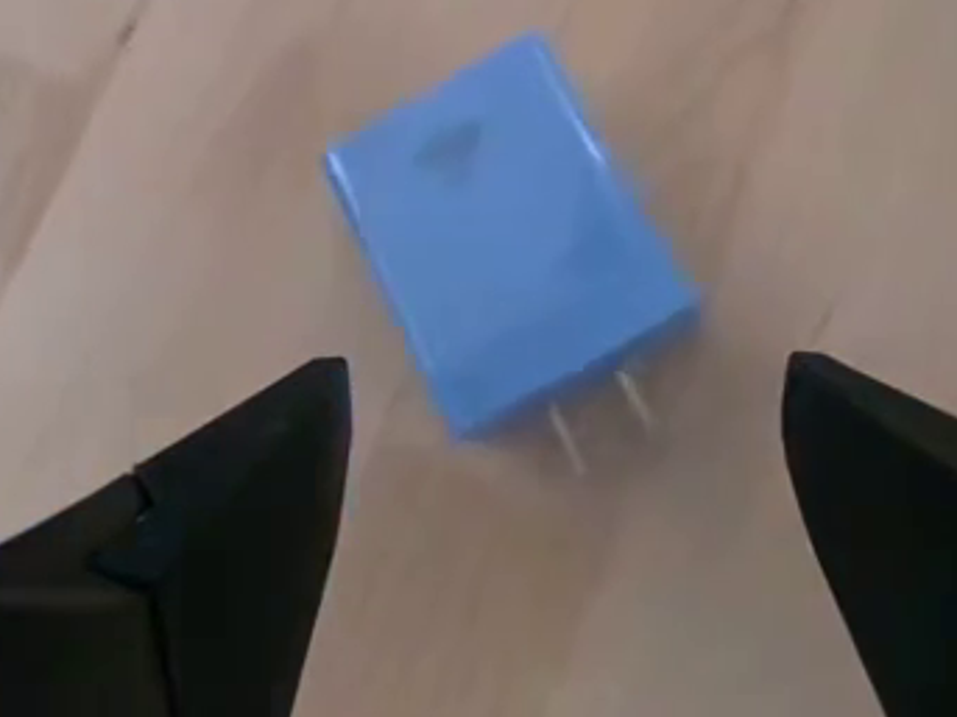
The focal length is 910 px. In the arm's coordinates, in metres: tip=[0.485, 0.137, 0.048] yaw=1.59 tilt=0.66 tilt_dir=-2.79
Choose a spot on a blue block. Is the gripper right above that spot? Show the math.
Blue block: pixel (534, 280)
Where the gripper would land: (626, 428)
Gap right in the picture ≈ -0.011 m
Gap up in the picture ≈ 0.021 m
Picture right, in the arm's axes = (cos(yaw), sin(yaw)) = (cos(1.59), sin(1.59)) = (-0.019, 1.000)
Picture up, in the arm's axes = (-sin(yaw), cos(yaw)) = (-1.000, -0.019)
Move = gap right × picture right + gap up × picture up = -0.011 × (-0.019, 1.000) + 0.021 × (-1.000, -0.019) = (-0.021, -0.011) m
New position = tip + move = (0.485, 0.137) + (-0.021, -0.011) = (0.464, 0.126) m
Length of the move = √((-0.021)² + (-0.011)²) = 0.024 m
Lined up (within 0.02 m)? 0.024 ≥ 0.02, so no
